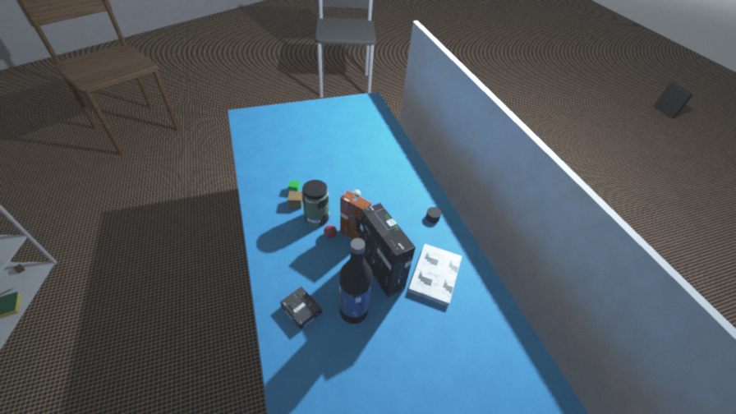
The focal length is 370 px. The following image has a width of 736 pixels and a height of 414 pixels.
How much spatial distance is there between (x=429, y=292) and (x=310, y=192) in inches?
17.70

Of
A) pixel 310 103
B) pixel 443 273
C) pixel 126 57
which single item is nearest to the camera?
pixel 443 273

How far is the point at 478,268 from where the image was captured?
43.77 inches

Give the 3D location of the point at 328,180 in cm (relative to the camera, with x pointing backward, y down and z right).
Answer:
(-133.7, -9.8, -14.3)

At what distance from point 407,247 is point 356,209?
218mm

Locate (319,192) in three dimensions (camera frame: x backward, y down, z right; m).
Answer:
(-1.094, -0.043, -0.144)

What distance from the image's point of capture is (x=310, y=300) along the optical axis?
0.977 m

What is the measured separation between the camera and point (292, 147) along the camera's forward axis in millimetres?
1454

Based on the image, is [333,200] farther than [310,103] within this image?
No

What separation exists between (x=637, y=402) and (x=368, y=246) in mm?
755

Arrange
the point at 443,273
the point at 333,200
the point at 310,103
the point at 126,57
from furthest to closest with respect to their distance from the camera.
the point at 126,57, the point at 310,103, the point at 333,200, the point at 443,273

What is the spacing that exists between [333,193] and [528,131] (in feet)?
2.150

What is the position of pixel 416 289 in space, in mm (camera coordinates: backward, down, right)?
(-1026, 232, 135)

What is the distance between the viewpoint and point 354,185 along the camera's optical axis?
1.327 meters

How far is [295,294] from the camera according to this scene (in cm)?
98.6

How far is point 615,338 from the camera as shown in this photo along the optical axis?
905 millimetres

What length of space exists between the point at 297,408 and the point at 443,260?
55.6 centimetres

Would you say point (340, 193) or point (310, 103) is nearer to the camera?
point (340, 193)

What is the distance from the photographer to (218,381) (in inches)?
57.15

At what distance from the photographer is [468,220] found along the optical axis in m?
1.474

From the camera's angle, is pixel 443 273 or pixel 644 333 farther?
pixel 443 273

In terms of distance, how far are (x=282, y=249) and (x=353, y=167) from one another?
0.442 m

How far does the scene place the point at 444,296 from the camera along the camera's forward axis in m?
1.015
